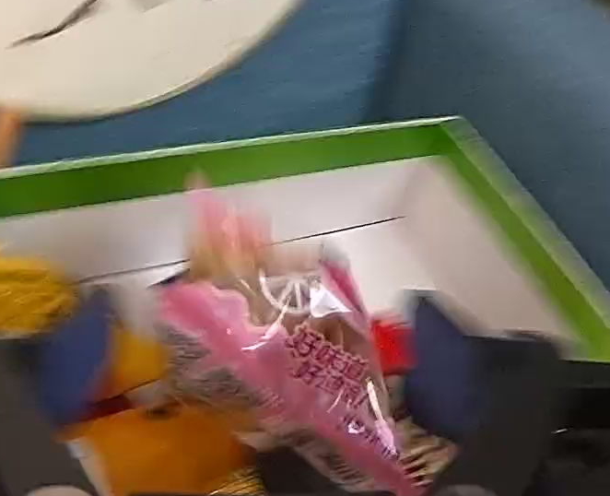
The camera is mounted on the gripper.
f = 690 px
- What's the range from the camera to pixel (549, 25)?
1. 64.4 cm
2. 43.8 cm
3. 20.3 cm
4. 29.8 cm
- 4
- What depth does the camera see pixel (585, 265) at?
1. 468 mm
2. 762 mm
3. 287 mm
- 3
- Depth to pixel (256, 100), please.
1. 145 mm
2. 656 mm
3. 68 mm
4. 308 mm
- 4
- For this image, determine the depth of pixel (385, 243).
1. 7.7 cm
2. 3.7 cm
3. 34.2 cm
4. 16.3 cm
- 3
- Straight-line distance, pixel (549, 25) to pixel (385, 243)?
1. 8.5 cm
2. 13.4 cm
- 2
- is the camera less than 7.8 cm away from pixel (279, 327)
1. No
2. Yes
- 1
